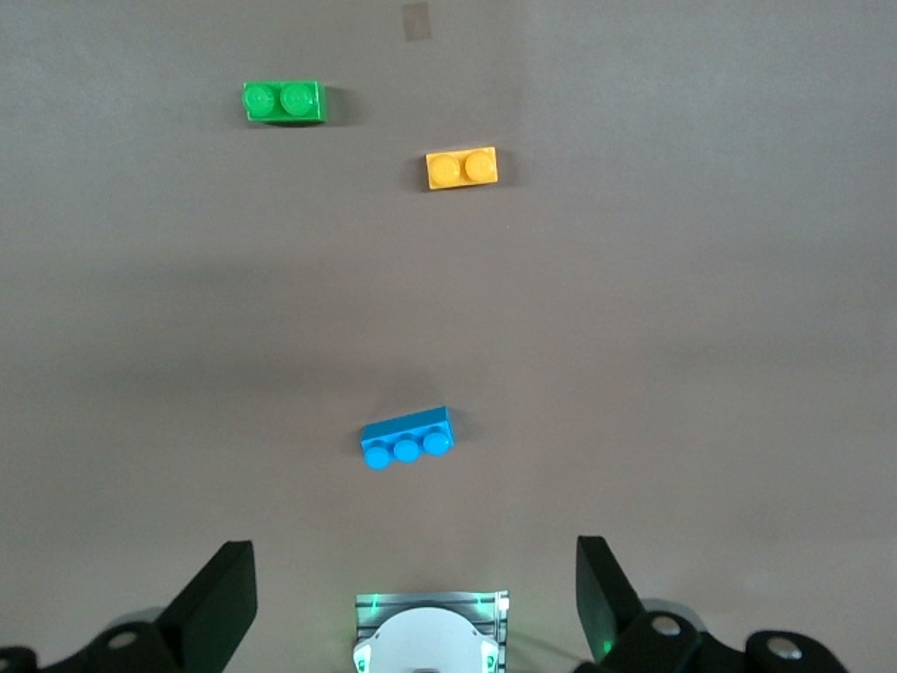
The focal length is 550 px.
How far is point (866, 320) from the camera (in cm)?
59.4
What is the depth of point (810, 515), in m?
0.680
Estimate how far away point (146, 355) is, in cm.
57.4
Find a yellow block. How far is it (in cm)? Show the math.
Position in the image: (463, 167)
Edge pixels: (427, 172), (497, 164)
Apparent span = sqrt((497 - 427)^2 + (172 - 164)^2) = 70 px
Real span: about 6.3 cm
Depth = focal length * real span / apparent span = 550 * 6.3 / 70 = 49.5 cm
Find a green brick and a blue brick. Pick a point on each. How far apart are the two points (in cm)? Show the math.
Green brick: at (269, 101), depth: about 45.1 cm
Blue brick: at (418, 433), depth: about 57.6 cm
Offset across the image: about 32.0 cm
Depth offset = 57.6 - 45.1 = 12.5 cm
Straight-line distance = sqrt(offset across the image^2 + depth offset^2) = sqrt(32.0^2 + 12.5^2) = 34.4 cm
